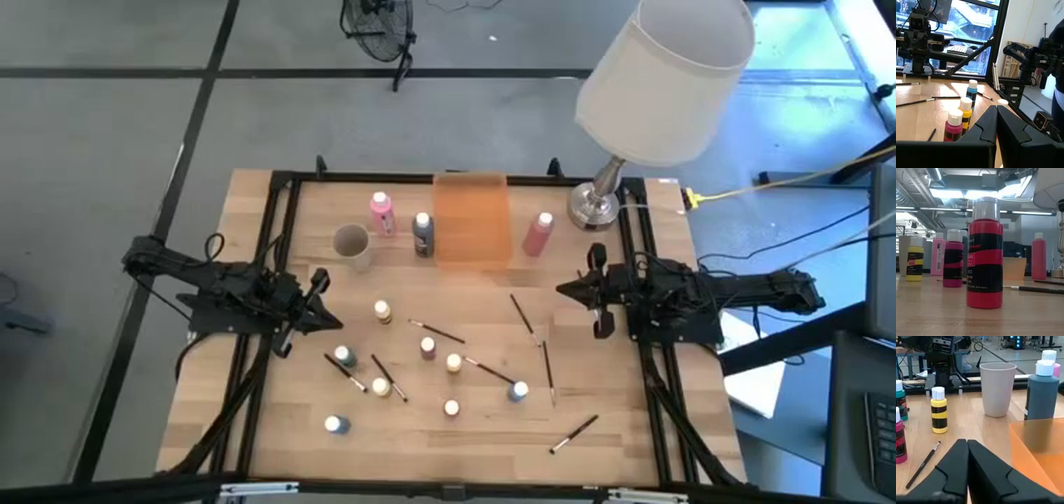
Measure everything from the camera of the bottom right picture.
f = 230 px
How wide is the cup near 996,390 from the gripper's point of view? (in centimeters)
7.1
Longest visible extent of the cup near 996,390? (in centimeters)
13.9
